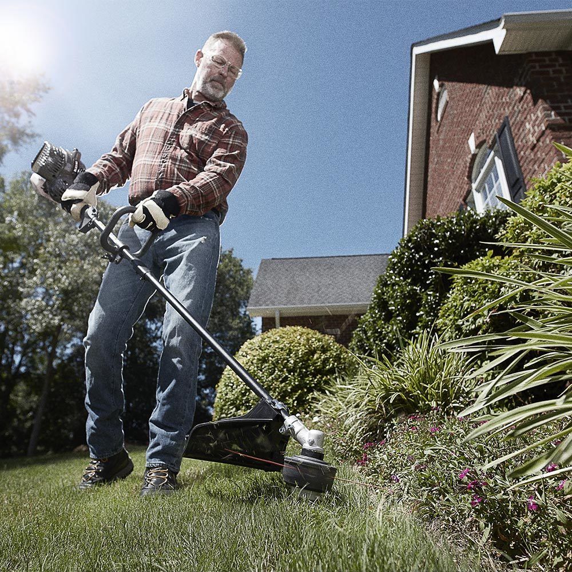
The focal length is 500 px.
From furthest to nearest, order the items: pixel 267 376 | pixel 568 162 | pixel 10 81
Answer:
pixel 10 81 > pixel 267 376 > pixel 568 162

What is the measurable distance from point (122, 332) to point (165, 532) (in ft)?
5.32

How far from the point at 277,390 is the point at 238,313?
15654 mm

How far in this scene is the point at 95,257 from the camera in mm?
16094

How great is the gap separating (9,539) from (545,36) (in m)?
6.91

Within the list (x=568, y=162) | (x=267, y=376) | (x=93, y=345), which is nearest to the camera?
(x=93, y=345)

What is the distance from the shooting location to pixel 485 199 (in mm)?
8570

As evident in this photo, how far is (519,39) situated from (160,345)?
52.6 ft

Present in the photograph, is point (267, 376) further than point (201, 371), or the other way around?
point (201, 371)

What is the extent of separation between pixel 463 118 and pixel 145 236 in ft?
25.2

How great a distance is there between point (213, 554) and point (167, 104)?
292cm

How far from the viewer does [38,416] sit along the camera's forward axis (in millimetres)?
16062

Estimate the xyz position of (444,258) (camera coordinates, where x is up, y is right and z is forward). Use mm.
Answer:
(315, 1802, 5625)

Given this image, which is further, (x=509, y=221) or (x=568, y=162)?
(x=568, y=162)

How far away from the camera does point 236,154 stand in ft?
10.1

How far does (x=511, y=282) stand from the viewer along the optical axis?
187 cm

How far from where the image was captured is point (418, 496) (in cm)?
189

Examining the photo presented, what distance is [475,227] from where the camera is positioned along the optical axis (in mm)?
5582

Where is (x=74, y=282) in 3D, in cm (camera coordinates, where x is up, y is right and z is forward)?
(11, -653, 1531)

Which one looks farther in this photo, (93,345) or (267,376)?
(267,376)

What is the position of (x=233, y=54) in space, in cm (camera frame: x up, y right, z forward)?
(150, -34, 321)

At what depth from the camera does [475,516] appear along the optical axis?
5.36ft

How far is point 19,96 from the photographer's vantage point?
17844mm
